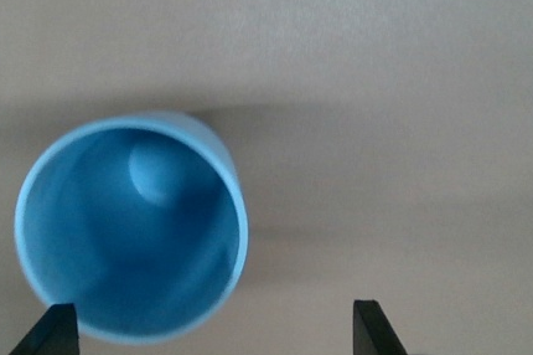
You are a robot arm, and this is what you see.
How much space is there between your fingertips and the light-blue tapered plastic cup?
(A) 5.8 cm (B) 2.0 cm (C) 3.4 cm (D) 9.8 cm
(D) 9.8 cm
